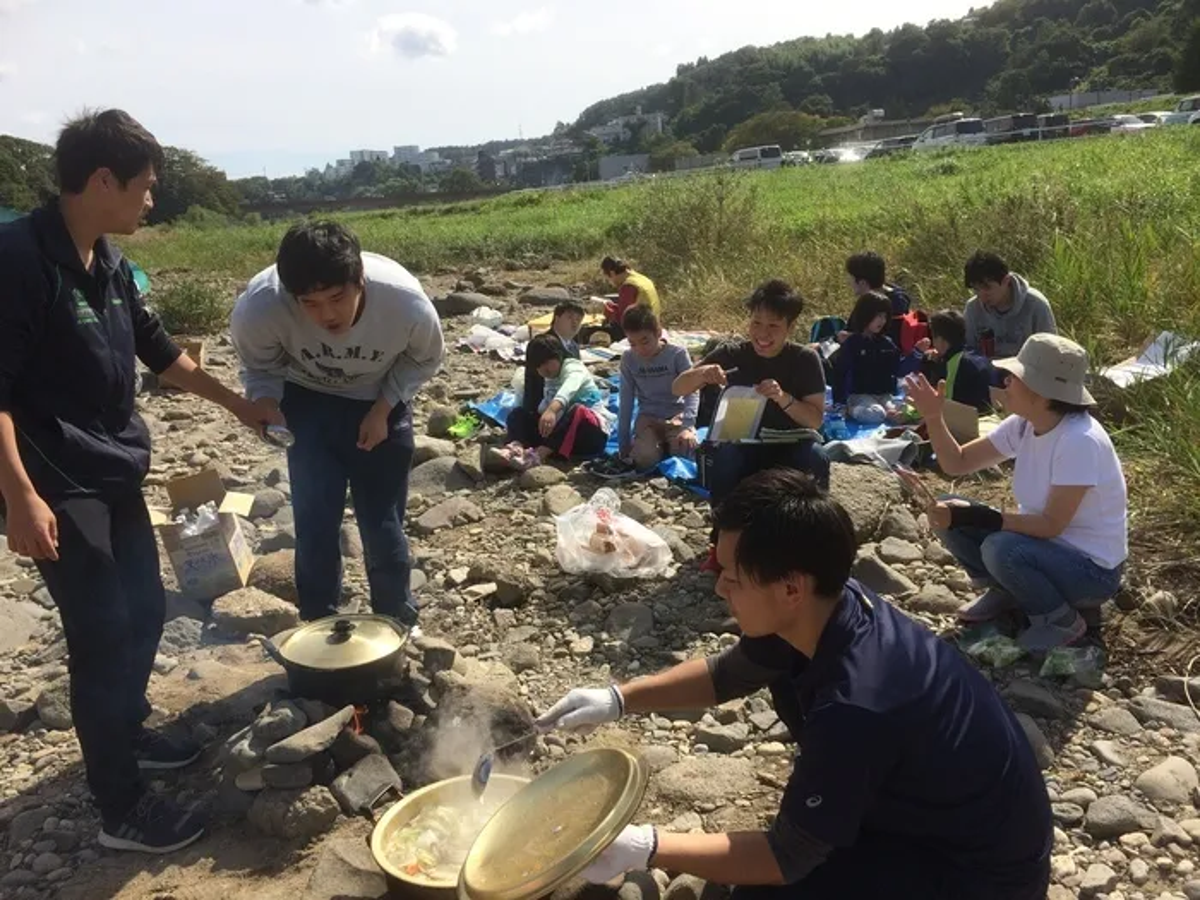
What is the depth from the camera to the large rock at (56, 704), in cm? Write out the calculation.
Edge pixels: (57, 679), (57, 730)
Real size parallel to the image plane ≈ 17.3 cm
Size in pixels = 730 − 679 = 51 px
Focal length ≈ 970 px
Distance = focal length × real size ÷ size in pixels = 970 × 17.3 ÷ 51 = 329.0 cm
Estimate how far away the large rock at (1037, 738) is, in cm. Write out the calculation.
Edge pixels: (1020, 712), (1046, 769)
Real size parallel to the image plane ≈ 19.7 cm
Size in pixels = √((1046 − 1020)² + (769 − 712)²) = 63 px
Distance = focal length × real size ÷ size in pixels = 970 × 19.7 ÷ 63 = 303.3 cm
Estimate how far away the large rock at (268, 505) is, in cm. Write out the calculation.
Edge pixels: (252, 502), (286, 502)
Real size parallel to the image plane ≈ 18.8 cm
Size in pixels = 286 − 252 = 34 px
Distance = focal length × real size ÷ size in pixels = 970 × 18.8 ÷ 34 = 536.4 cm
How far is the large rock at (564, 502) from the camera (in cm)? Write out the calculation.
Edge pixels: (543, 508), (576, 489)
Real size parallel to the image plane ≈ 21.0 cm
Size in pixels = √((576 − 543)² + (508 − 489)²) = 38 px
Distance = focal length × real size ÷ size in pixels = 970 × 21.0 ÷ 38 = 536.1 cm
